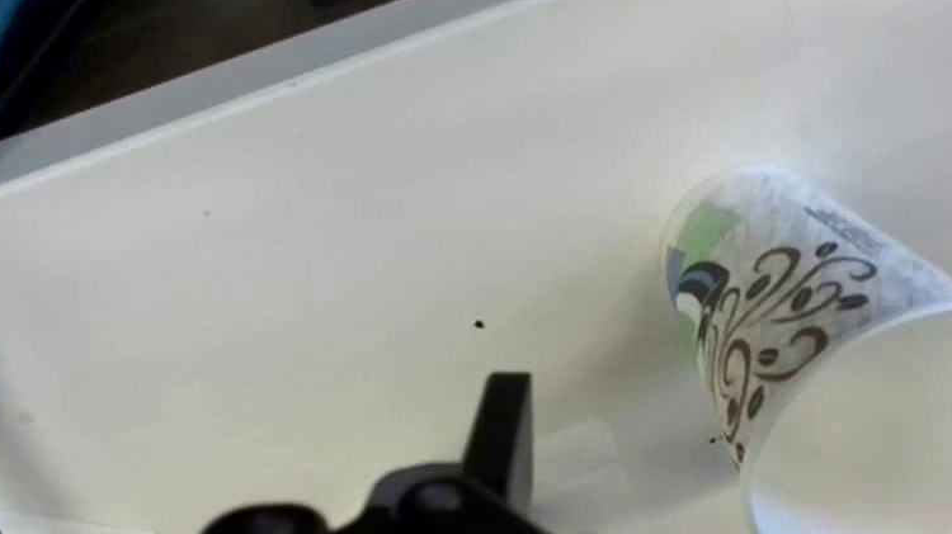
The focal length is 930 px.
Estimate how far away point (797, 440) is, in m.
0.23
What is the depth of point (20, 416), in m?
0.29
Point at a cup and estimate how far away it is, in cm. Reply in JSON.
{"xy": [877, 369], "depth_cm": 22.9}
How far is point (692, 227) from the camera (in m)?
0.30
